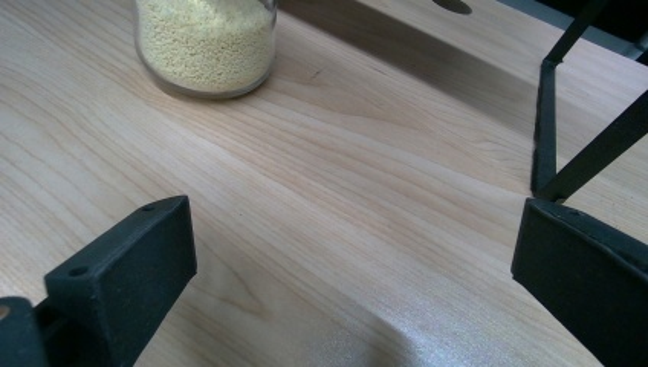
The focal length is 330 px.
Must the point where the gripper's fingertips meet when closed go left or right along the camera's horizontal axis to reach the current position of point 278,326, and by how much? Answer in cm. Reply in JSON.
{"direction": "left", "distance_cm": 1.8}

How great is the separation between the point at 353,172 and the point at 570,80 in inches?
6.38

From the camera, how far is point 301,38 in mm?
144

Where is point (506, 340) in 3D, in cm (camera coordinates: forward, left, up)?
(7.8, -4.4, -3.7)

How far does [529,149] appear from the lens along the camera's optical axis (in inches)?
5.13

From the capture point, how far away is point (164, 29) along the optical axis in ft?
0.29

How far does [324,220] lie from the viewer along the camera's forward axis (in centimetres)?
8.7

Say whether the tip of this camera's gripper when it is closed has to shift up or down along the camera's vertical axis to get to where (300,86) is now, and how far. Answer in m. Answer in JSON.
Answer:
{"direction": "up", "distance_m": 0.042}

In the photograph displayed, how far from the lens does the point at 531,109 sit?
15.1 cm

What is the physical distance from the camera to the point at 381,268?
0.08 meters

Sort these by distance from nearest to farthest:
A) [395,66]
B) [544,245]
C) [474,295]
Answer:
[544,245]
[474,295]
[395,66]

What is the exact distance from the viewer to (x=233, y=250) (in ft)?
0.25

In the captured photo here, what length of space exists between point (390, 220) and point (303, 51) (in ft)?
0.28

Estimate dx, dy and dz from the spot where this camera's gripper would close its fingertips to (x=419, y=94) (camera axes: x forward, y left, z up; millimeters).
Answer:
(25, -31, 43)

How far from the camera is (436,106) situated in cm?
13.4

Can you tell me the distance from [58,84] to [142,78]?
0.02 meters

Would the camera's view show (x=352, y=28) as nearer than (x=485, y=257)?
No

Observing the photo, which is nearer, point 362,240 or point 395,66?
point 362,240

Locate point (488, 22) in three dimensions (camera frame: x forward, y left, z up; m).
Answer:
(0.213, -0.107, 0.104)

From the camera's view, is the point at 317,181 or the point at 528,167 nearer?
the point at 317,181

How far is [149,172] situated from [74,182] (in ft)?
0.05

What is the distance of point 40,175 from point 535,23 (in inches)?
11.36

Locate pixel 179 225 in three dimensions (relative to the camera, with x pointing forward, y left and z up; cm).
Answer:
(5.2, 2.2, -0.7)

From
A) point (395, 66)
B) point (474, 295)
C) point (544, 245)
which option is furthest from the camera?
point (395, 66)

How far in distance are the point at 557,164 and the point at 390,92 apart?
0.07 m

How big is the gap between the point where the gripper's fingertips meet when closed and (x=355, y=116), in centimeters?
3.0

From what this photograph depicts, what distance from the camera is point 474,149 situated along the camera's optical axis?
122mm
